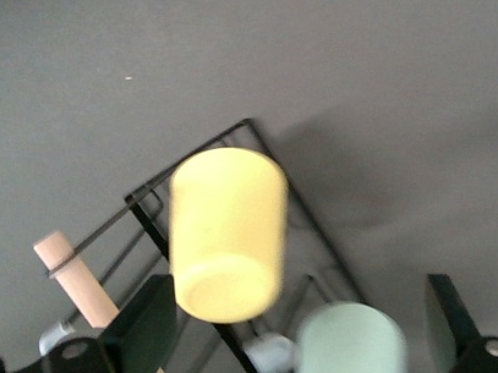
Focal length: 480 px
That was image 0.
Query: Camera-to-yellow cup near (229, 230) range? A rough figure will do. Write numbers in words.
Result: Twenty-five centimetres
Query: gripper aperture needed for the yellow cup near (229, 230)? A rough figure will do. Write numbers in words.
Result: Seven centimetres
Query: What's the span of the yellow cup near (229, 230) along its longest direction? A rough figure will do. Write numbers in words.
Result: Ten centimetres
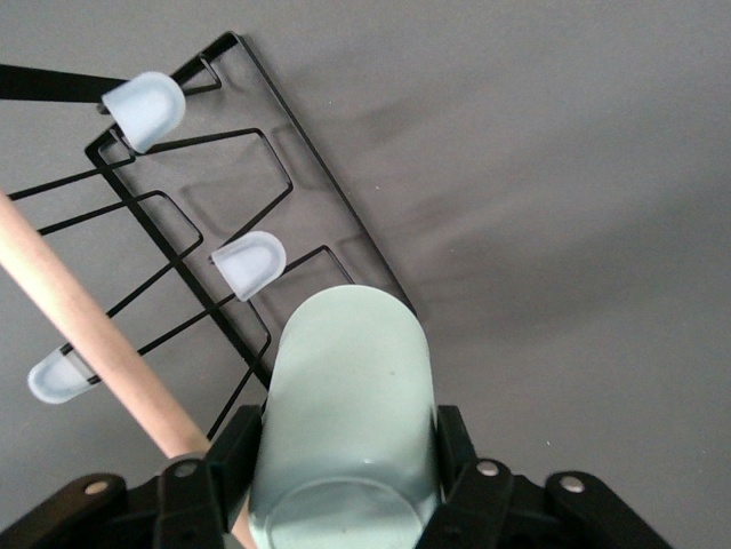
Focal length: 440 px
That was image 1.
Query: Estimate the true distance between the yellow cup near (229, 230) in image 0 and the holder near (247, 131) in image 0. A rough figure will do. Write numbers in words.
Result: Fifteen centimetres
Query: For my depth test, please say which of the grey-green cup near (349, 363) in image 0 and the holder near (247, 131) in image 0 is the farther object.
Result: The holder
